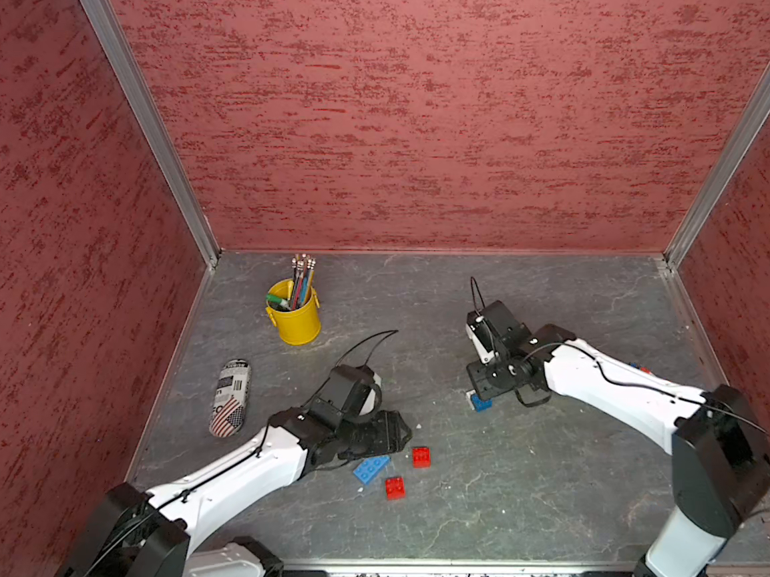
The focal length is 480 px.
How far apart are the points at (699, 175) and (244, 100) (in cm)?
99.0
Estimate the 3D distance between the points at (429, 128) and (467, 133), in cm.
7.9
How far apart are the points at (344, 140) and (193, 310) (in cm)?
56.3
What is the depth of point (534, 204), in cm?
114.6
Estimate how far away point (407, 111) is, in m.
0.960
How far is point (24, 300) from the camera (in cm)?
68.1
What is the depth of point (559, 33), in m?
0.847
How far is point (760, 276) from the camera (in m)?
0.968
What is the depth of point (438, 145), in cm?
102.0
